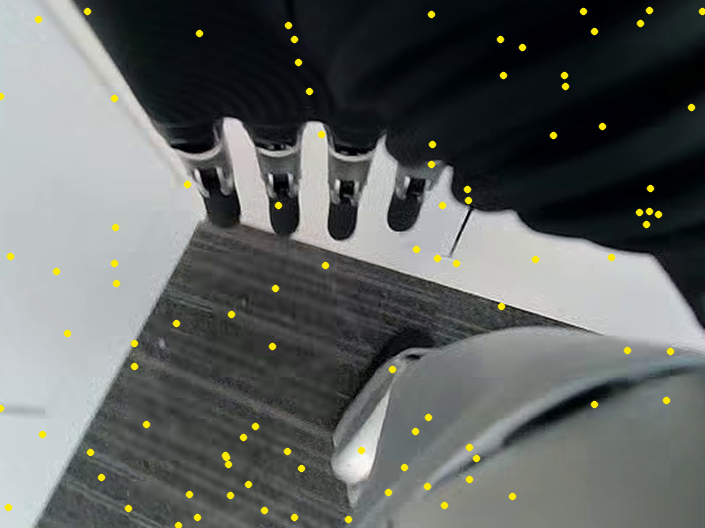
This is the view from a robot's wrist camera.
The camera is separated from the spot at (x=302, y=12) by 6 cm.
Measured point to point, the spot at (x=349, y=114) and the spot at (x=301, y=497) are 55 cm apart.
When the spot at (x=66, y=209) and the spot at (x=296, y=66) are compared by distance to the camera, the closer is the spot at (x=296, y=66).
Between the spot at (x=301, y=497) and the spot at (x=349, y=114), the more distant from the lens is the spot at (x=301, y=497).
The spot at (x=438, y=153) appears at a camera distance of 7 cm.
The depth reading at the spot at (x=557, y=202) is 7 cm.
